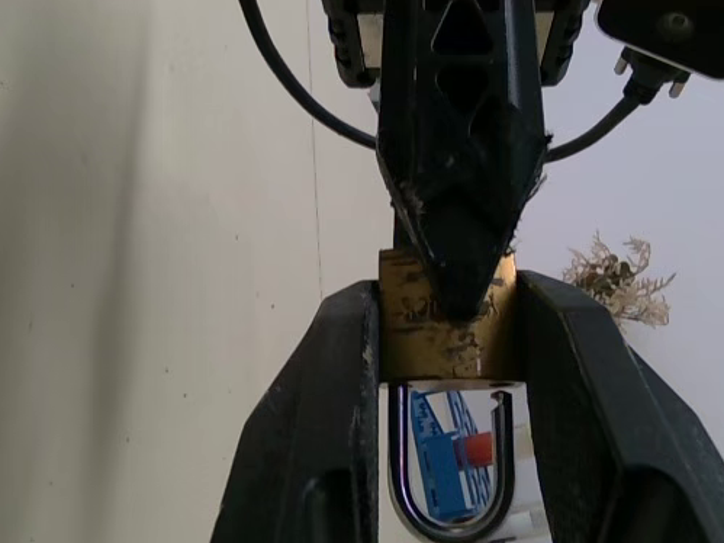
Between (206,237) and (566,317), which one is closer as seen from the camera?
(566,317)

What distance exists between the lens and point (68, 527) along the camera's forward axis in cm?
17.0

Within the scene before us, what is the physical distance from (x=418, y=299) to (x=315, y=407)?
0.100 feet

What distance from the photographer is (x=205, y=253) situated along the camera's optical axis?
0.280 m

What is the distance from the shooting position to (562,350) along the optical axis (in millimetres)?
73

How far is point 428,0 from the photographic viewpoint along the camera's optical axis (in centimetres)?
9.2

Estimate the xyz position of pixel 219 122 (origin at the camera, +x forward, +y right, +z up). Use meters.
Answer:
(0.329, -0.082, 0.087)

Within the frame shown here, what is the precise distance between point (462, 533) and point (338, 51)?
0.359 feet

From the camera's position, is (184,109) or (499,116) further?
(184,109)

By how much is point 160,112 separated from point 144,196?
52mm

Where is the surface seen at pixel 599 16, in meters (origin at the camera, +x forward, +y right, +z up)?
(0.146, 0.065, 0.069)

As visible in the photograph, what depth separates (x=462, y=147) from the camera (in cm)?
8.6

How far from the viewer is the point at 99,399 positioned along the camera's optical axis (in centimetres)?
19.2

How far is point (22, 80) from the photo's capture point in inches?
7.59

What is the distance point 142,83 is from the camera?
0.263 metres

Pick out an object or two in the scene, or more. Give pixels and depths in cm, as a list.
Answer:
- brass padlock [441, 328]: 9.0 cm

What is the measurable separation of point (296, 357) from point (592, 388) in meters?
0.037

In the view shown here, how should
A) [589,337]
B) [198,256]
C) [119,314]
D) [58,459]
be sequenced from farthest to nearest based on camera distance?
[198,256]
[119,314]
[58,459]
[589,337]
